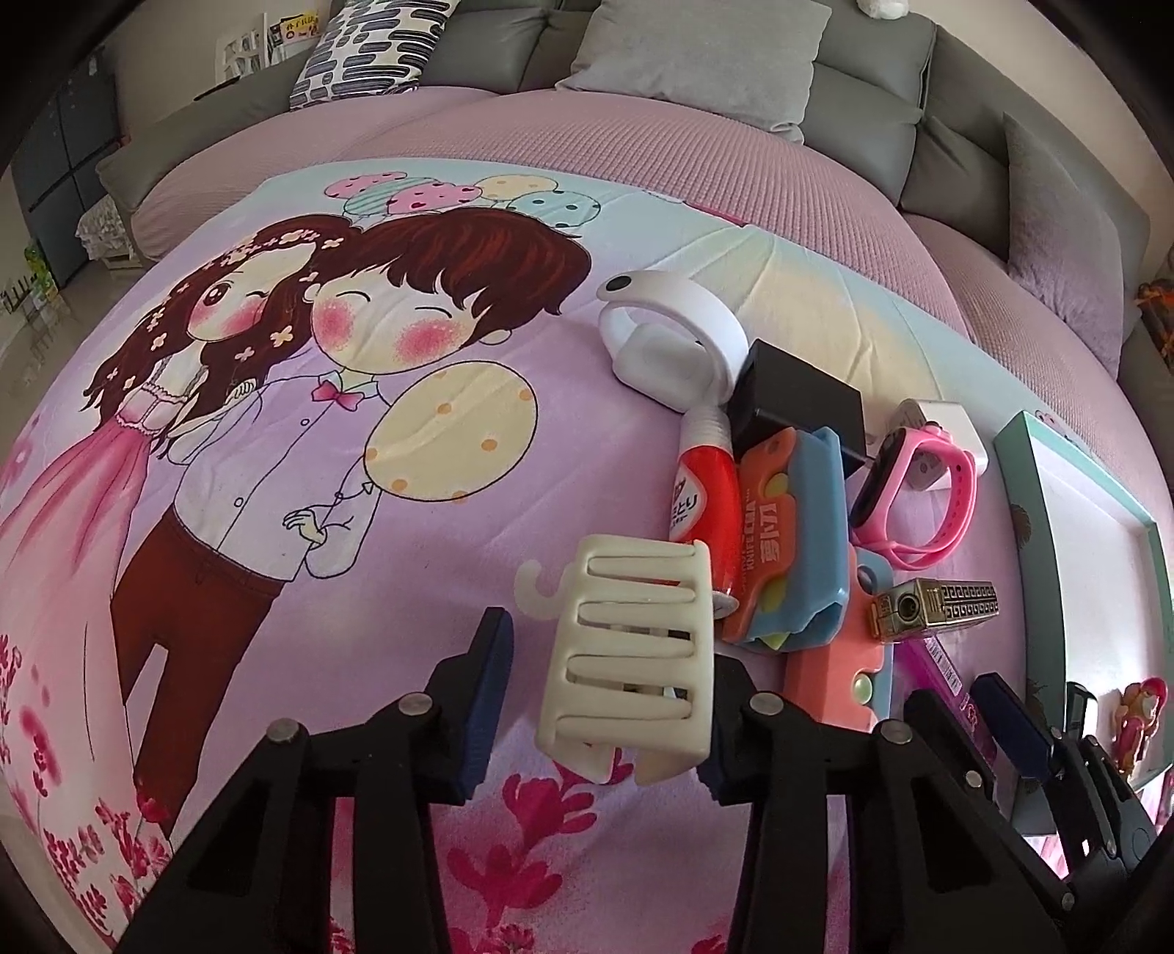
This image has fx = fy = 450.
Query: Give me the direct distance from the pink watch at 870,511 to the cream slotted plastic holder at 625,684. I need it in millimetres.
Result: 115
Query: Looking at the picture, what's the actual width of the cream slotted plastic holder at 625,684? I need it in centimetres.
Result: 3.2
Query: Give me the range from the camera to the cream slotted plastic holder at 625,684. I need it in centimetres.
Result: 8.3
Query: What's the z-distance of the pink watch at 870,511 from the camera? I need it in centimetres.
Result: 13.9
